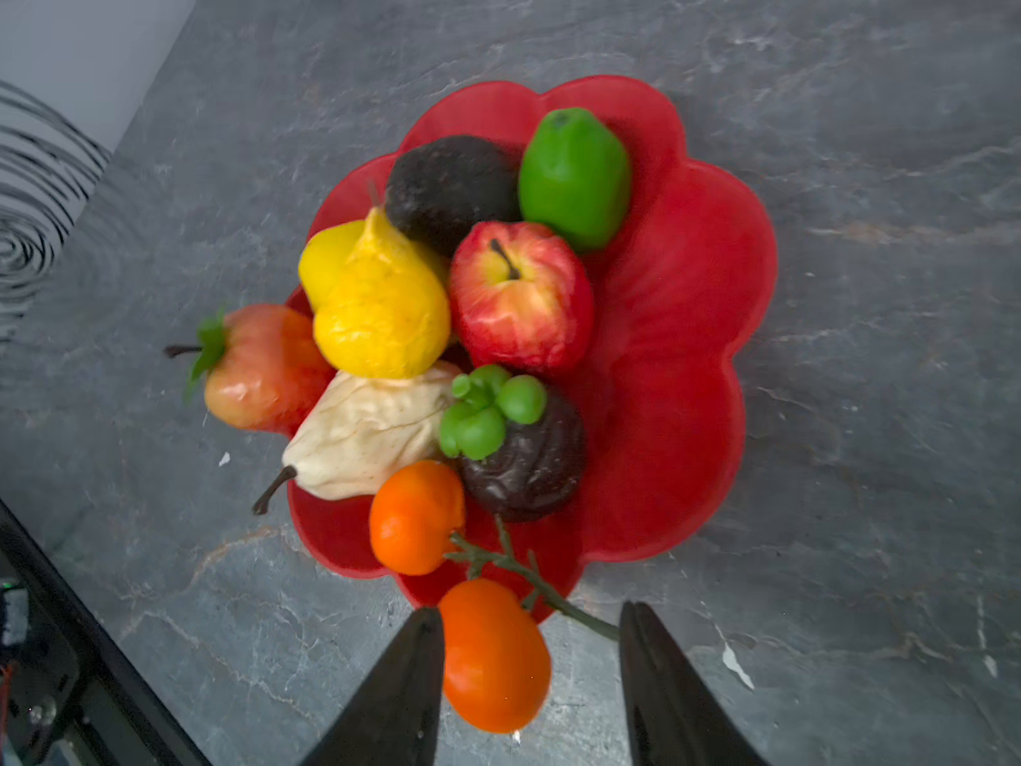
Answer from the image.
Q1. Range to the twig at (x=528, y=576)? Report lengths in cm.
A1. 15.9

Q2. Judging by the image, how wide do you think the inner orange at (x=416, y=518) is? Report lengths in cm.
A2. 3.7

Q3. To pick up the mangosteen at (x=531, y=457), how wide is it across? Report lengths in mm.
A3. 63

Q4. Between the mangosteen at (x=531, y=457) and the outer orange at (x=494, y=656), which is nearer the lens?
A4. outer orange

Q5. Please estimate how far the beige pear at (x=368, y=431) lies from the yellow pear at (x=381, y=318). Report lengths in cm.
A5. 4.9

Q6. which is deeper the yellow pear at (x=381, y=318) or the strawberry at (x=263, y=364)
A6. strawberry

